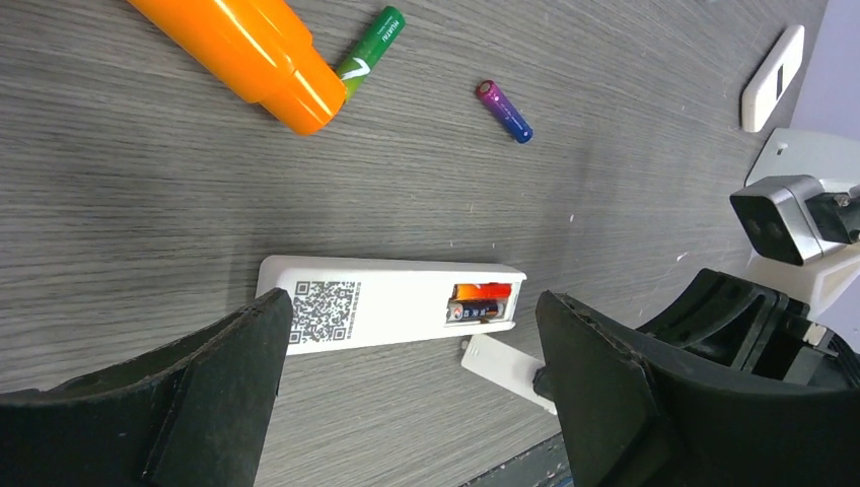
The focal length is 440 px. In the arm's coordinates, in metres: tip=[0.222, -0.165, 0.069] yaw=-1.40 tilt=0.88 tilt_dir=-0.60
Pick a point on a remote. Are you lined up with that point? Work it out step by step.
Remote: pixel (390, 300)
Going straight down, the gripper lands at: (360, 269)
Gap right in the image ≈ 0.015 m
Gap up in the image ≈ -0.018 m
Image right, in the arm's axes = (cos(yaw), sin(yaw)) = (cos(-1.40), sin(-1.40)) = (0.170, -0.985)
Image up, in the arm's axes = (-sin(yaw), cos(yaw)) = (0.985, 0.170)
Move = gap right * image right + gap up * image up = 0.015 * (0.170, -0.985) + (-0.018) * (0.985, 0.170) = (-0.015, -0.018) m
Goal = tip + move = (0.222, -0.165) + (-0.015, -0.018) = (0.207, -0.183) m
Distance to move = sqrt((-0.015)^2 + (-0.018)^2) = 0.023 m
Lined up (within 0.02 m)? 0.023 >= 0.02, so no
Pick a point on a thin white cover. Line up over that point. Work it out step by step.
Thin white cover: pixel (503, 368)
Going straight down, the gripper lands at: (360, 269)
Gap right in the image ≈ 0.090 m
Gap up in the image ≈ -0.080 m
Image right, in the arm's axes = (cos(yaw), sin(yaw)) = (cos(-1.40), sin(-1.40)) = (0.170, -0.985)
Image up, in the arm's axes = (-sin(yaw), cos(yaw)) = (0.985, 0.170)
Move = gap right * image right + gap up * image up = 0.090 * (0.170, -0.985) + (-0.080) * (0.985, 0.170) = (-0.064, -0.102) m
Goal = tip + move = (0.222, -0.165) + (-0.064, -0.102) = (0.158, -0.267) m
Distance to move = sqrt((-0.064)^2 + (-0.102)^2) = 0.120 m
Lined up already (within 0.02 m)? 0.120 >= 0.02, so no
